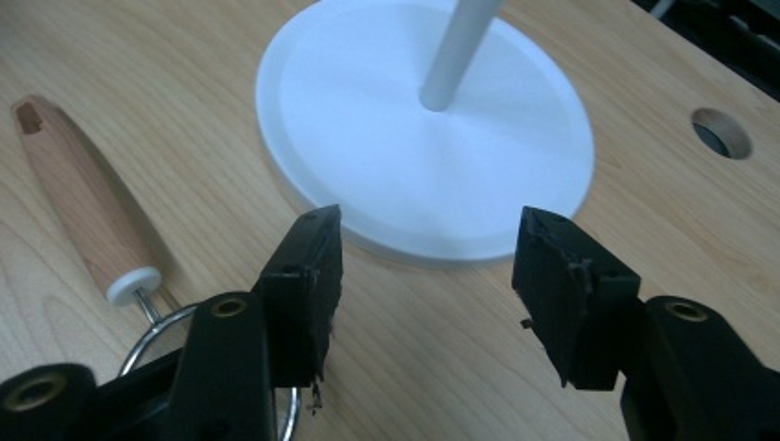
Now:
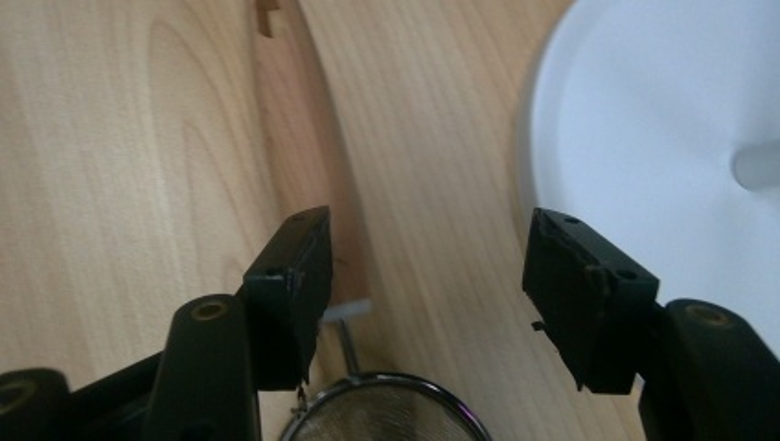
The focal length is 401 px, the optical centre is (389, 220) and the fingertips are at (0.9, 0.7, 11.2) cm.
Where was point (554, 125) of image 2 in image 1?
[279, 121]
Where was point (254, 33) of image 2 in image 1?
[22, 135]
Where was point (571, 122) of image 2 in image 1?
[292, 114]
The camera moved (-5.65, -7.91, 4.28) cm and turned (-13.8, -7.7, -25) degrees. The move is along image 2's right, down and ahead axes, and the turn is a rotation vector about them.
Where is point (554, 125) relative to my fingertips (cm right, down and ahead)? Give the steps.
Same point in image 1: (279, 121)
Lens distortion: small
Without the rotation = (279, 121) rotated by (13.8, 7.7, 25) degrees = (403, -14)
Shift in x = 403 - 554 = -151 px
Pixels from centre = 403 - 389 = 14 px
Depth = (focal length * move right - pixels from centre * move ahead) / shift = (401 * (-5.65) - 14 * 4.28) / (-151) = (-2265.65 - 59.92) / (-151) = -2325.57 / (-151) = 15.4 cm
Right of the camera = (x - centre x) * depth / focal length = (554 - 389) * 15.4 / 401 = 6.3 cm
Down from the camera = (y - centre y) * depth / focal length = (125 - 220) * 15.4 / 401 = -3.6 cm
Offset = (right, down, depth) - fingertips = (6.3, -3.6, 15.4) - (0.9, 0.7, 11.2) = (5.4, -4.3, 4.2) cm
Between the fingers? no
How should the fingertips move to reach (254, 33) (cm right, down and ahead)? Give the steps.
Same point in image 1: (22, 135)
Lens distortion: small
Without the rotation = (22, 135) rotated by (13.8, 7.7, 25) degrees = (161, -101)
Shift in y = -101 - 33 = -134 px
Pixels from centre = -101 - 220 = -321 px
Depth = (focal length * move down - pixels from centre * move ahead) / shift = (401 * (-7.91) - (-321) * 4.28) / (-134) = (-3171.91 - (-1373.88)) / (-134) = -1798.03 / (-134) = 13.4 cm
Right of the camera = (x - centre x) * depth / focal length = (254 - 389) * 13.4 / 401 = -4.5 cm
Down from the camera = (y - centre y) * depth / focal length = (33 - 220) * 13.4 / 401 = -6.2 cm
Offset = (right, down, depth) - fingertips = (-4.5, -6.2, 13.4) - (0.9, 0.7, 11.2) = (-5.4, -6.9, 2.2) cm
Between the fingers? no
